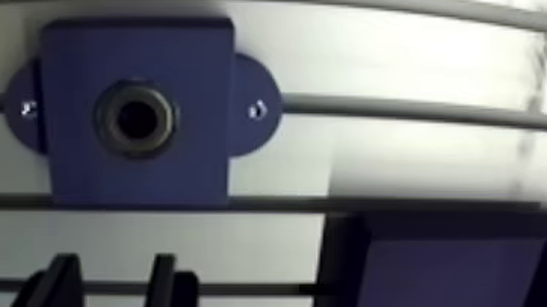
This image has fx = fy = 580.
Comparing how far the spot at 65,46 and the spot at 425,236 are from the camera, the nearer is the spot at 65,46.
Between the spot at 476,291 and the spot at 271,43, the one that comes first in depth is the spot at 271,43.
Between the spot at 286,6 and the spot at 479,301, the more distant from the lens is the spot at 479,301.
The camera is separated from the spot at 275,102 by 243 mm.
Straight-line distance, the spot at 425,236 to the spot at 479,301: 81 mm.
